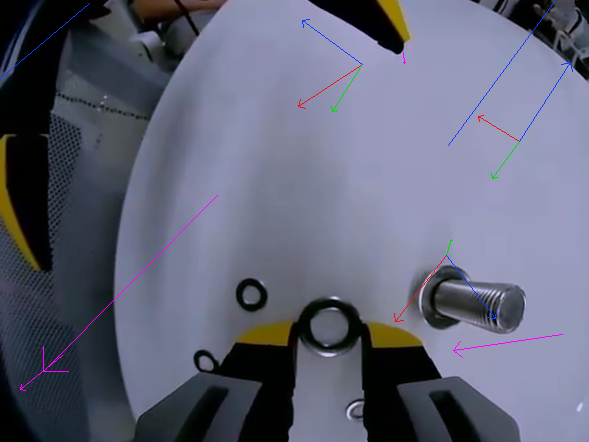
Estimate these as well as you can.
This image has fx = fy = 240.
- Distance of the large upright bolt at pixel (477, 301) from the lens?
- 65 millimetres
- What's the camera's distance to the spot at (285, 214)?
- 135 millimetres
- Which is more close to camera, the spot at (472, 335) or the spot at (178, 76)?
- the spot at (472, 335)
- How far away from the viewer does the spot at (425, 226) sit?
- 123 millimetres
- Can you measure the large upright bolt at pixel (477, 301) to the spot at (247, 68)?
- 216 millimetres
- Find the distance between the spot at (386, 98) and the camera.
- 143 millimetres
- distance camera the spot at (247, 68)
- 164 millimetres
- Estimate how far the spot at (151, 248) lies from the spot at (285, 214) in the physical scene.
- 100 millimetres
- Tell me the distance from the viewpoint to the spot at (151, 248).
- 143 millimetres
